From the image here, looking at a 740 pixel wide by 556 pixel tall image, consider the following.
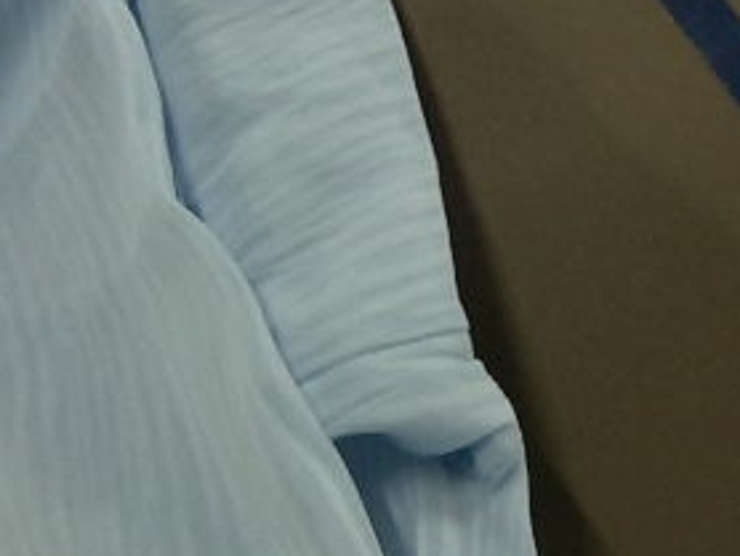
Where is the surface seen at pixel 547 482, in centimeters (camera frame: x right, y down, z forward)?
(3.4, 3.9, 23.6)

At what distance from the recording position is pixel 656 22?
231 mm

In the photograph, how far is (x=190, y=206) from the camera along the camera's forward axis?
0.798 ft

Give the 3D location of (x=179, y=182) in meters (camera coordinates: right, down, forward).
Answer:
(-0.038, -0.019, 0.245)

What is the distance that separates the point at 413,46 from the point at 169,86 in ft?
0.164

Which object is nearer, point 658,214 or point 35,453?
point 658,214

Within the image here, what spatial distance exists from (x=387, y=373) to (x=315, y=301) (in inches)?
0.79

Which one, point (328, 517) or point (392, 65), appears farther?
point (392, 65)

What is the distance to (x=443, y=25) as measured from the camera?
0.803ft

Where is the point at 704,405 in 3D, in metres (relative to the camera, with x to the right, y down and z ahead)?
(0.062, 0.024, 0.227)

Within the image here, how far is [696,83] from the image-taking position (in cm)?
22.9

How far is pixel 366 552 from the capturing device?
21.1 centimetres

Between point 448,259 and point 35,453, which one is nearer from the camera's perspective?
point 448,259

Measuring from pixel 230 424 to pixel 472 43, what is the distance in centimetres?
8.8

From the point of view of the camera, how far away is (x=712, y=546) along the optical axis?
226 mm

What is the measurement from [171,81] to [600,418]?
0.353ft

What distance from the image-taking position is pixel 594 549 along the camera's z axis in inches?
9.17

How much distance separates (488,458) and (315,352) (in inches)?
1.44

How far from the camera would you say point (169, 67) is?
248 millimetres

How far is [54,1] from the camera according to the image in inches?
10.12

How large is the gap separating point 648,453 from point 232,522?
0.078 meters
